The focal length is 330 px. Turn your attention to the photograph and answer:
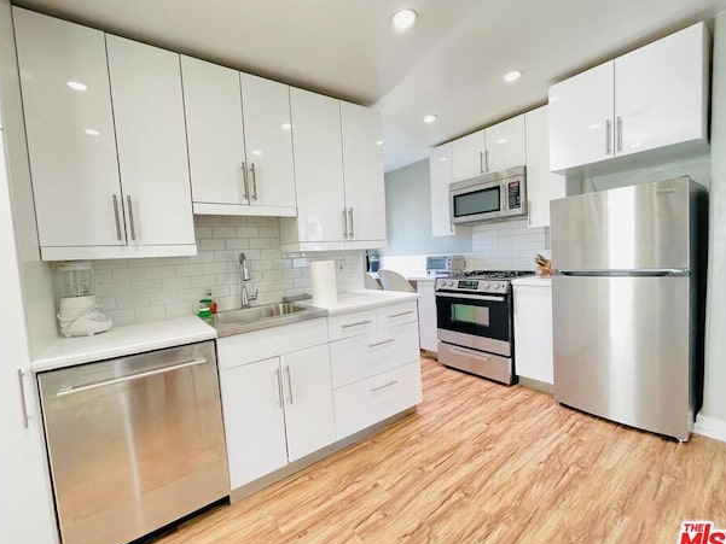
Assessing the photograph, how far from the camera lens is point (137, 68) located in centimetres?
166

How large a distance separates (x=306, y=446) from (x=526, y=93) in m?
3.09

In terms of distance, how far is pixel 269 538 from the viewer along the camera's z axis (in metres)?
1.45

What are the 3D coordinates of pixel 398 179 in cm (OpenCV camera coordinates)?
(53, -142, 502)

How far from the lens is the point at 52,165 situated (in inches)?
57.4

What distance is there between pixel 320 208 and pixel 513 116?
215 centimetres

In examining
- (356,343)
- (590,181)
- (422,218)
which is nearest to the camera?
(356,343)

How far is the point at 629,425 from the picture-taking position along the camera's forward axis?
2.18m

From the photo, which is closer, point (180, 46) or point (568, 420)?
point (180, 46)

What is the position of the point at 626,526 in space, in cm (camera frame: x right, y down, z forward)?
(116, 112, 144)

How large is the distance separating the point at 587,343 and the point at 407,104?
2.29m

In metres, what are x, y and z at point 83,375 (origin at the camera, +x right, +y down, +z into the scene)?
(-1.11, 0.41, 1.26)

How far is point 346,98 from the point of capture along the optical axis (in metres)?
2.56

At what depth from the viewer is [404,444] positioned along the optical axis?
213 centimetres

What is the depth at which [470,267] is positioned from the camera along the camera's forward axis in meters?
3.93

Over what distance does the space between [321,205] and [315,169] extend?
252mm

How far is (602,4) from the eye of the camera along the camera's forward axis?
68.2 inches

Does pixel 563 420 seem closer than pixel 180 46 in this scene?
No

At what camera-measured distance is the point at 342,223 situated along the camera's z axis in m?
2.43

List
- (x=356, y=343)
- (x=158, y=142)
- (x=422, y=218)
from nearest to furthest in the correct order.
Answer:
1. (x=158, y=142)
2. (x=356, y=343)
3. (x=422, y=218)

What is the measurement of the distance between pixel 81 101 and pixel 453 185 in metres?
3.05

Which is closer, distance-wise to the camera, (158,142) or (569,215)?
(158,142)

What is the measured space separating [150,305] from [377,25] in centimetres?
204
